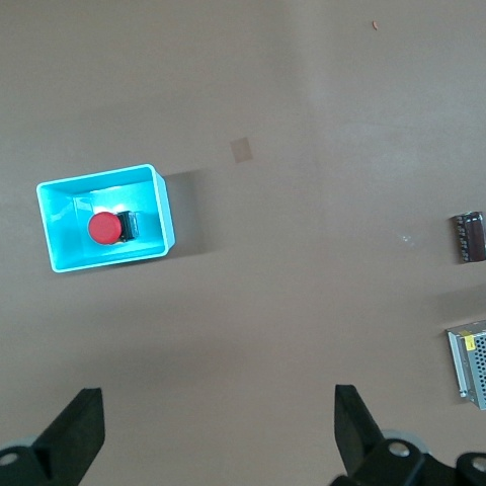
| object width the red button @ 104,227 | 4.0 cm. |
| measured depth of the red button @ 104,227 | 45.6 cm. |
